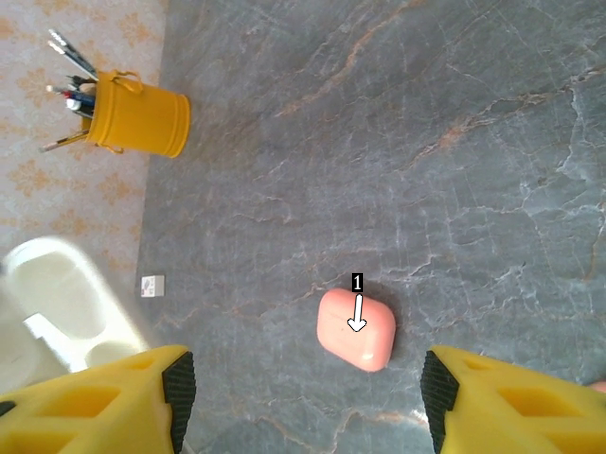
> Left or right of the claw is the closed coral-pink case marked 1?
right
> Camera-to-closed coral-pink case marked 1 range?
0.235 meters
